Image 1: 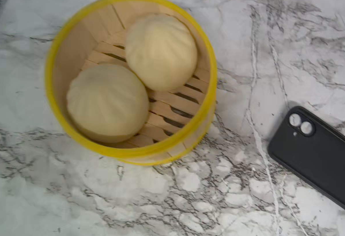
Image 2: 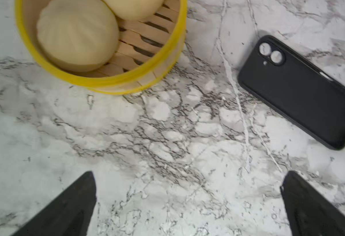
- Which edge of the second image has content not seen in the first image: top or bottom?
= bottom
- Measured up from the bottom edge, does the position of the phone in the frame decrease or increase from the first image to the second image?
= increase
